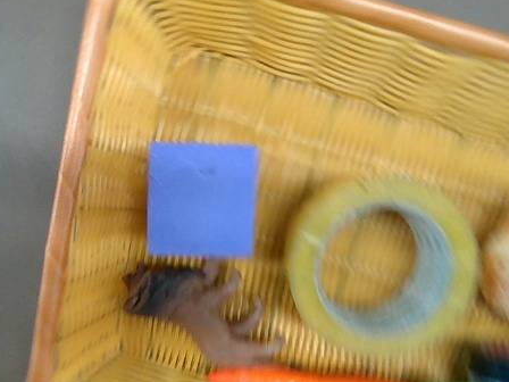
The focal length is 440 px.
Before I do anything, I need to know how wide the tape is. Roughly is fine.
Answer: ~11 cm.
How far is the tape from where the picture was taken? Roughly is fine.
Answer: ~27 cm.
